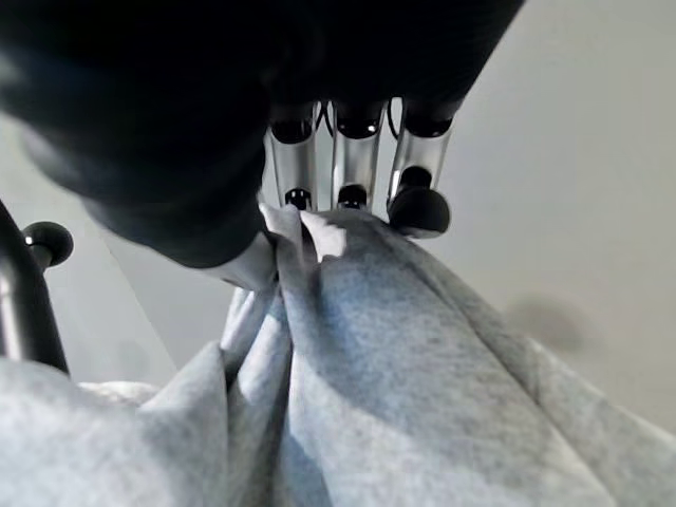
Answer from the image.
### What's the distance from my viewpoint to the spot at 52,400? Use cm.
6.3 cm

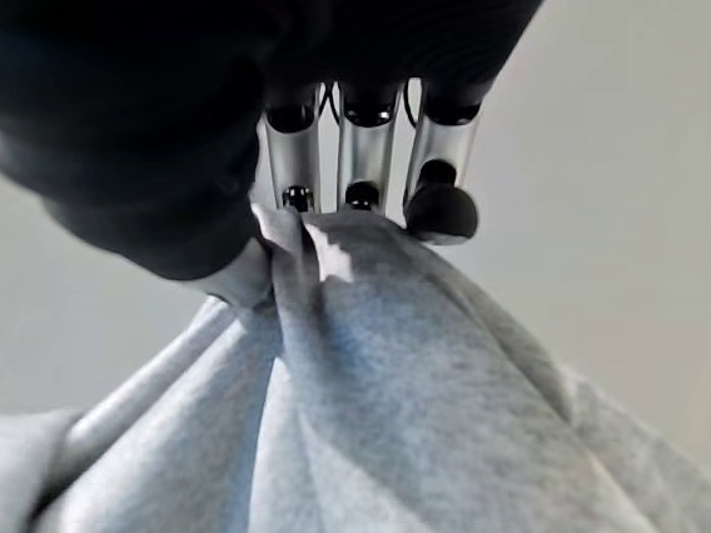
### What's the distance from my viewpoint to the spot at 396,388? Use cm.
7.7 cm

